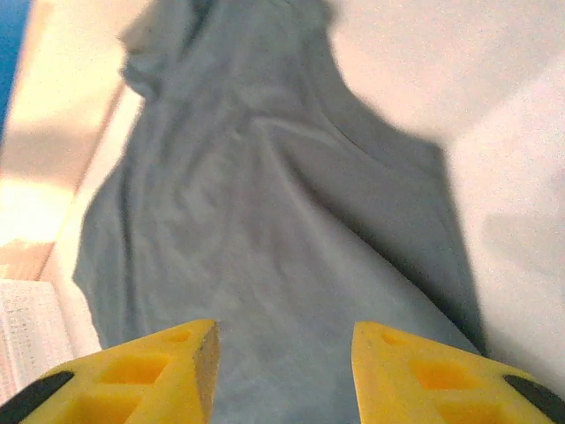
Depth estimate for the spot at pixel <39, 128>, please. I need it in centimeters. Somewhere near 48.7 centimeters.
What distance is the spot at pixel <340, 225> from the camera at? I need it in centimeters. Looks like 28.7 centimeters.
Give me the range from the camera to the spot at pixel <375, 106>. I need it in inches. Approximately 10.3 inches.
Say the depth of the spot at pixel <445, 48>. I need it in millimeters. That's 228 millimeters.
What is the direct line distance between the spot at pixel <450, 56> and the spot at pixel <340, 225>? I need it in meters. About 0.143 meters.
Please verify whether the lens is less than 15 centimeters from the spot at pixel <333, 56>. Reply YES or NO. NO
